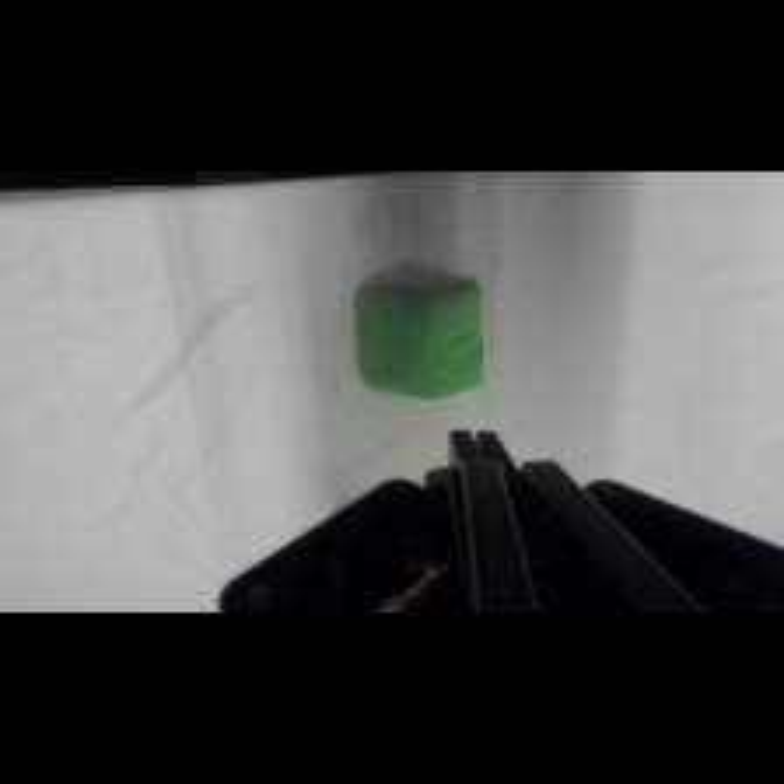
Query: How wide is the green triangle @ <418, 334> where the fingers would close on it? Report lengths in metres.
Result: 0.099
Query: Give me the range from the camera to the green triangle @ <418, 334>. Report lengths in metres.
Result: 0.306
